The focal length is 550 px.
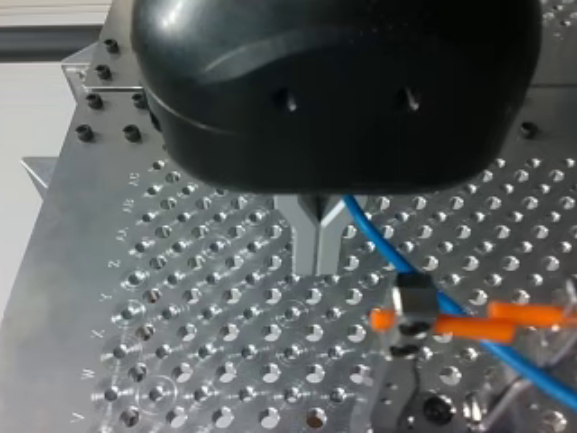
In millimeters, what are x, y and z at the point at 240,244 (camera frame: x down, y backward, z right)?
(15, -291, -25)

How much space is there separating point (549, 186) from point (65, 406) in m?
0.28

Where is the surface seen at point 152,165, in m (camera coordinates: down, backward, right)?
(-0.031, -0.328, -0.082)

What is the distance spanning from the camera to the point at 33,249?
0.29 m

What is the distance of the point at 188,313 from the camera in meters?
0.27

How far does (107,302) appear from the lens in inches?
10.62

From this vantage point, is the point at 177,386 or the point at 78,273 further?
the point at 78,273

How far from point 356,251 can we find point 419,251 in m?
0.03

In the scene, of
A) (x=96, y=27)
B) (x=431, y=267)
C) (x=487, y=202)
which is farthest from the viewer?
(x=96, y=27)

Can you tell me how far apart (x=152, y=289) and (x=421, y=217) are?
148 millimetres

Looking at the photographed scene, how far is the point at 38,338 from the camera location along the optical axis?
258 mm

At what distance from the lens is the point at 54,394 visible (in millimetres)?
241

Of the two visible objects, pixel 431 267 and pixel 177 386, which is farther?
pixel 431 267

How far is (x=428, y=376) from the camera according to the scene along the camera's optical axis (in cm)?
24.4

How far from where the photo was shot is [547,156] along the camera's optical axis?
32.8 centimetres

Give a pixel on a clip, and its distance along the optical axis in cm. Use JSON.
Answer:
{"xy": [415, 300], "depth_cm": 7.8}

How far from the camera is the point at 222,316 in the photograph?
0.864 ft

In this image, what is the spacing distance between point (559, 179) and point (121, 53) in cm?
30.2
